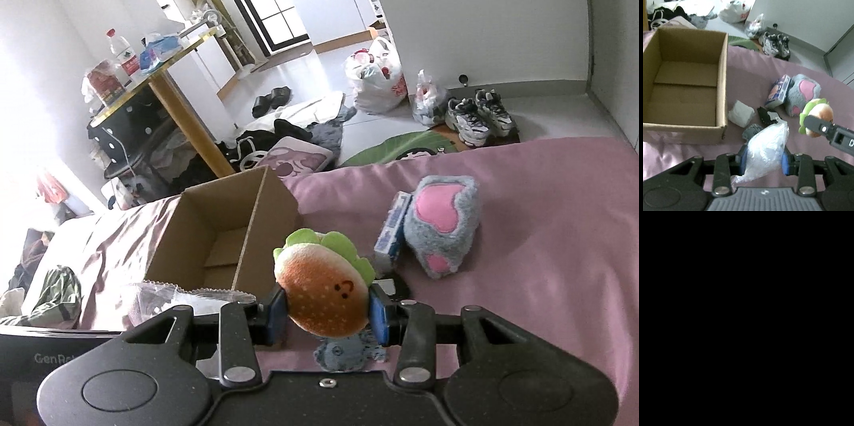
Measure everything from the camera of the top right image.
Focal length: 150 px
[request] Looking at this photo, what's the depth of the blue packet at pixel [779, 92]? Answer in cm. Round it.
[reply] I'd say 29 centimeters.
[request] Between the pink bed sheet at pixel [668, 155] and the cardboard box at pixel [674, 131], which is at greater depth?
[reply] That would be the pink bed sheet.
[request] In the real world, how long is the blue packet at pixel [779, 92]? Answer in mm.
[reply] Roughly 82 millimeters at its longest.
